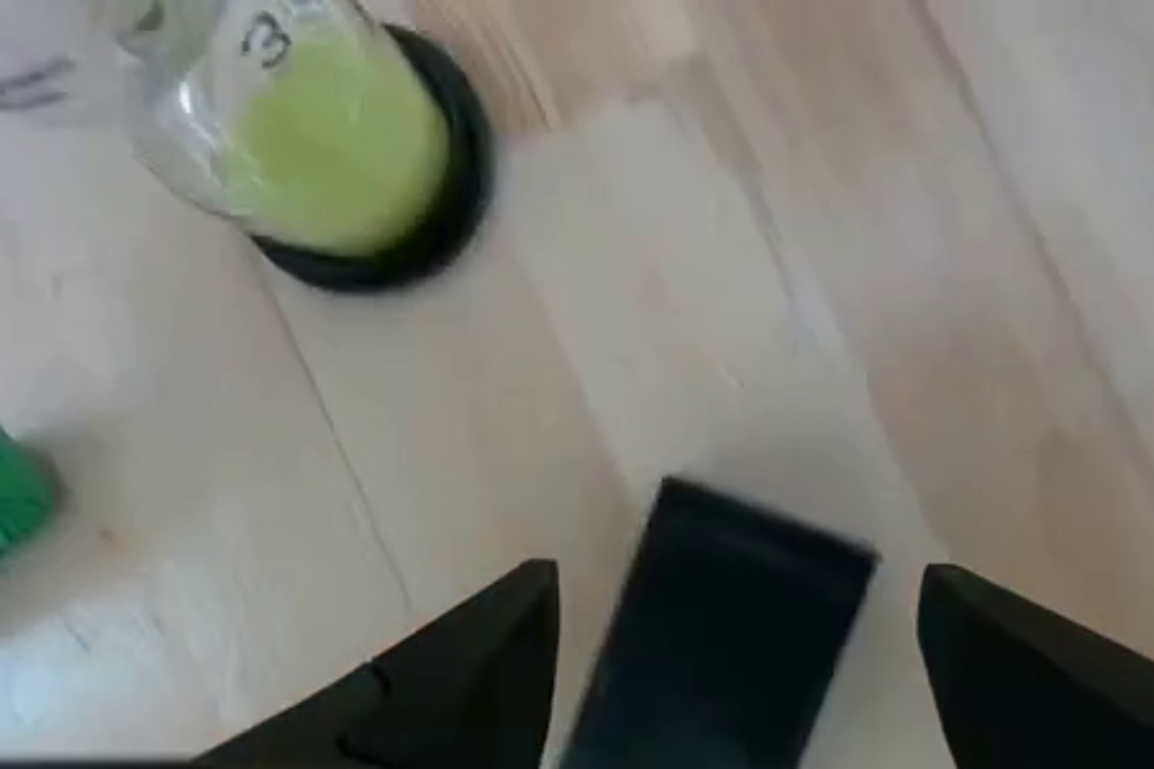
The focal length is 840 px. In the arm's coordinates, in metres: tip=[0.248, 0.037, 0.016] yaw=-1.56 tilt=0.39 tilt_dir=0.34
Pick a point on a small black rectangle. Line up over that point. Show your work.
Small black rectangle: pixel (714, 683)
Spot straight below the gripper: (748, 574)
Offset right in the picture ≈ -0.005 m
Offset up in the picture ≈ -0.017 m
Picture right, in the arm's axes = (cos(yaw), sin(yaw)) = (cos(-1.56), sin(-1.56)) = (0.011, -1.000)
Picture up, in the arm's axes = (-sin(yaw), cos(yaw)) = (1.000, 0.011)
Move = offset right × picture right + offset up × picture up = -0.005 × (0.011, -1.000) + (-0.017) × (1.000, 0.011) = (-0.017, 0.005) m
New position = tip + move = (0.248, 0.037) + (-0.017, 0.005) = (0.231, 0.042) m
Length of the move = √((-0.017)² + 0.005²) = 0.018 m
Lined up before the move (within 0.02 m)? 0.018 < 0.02, so yes
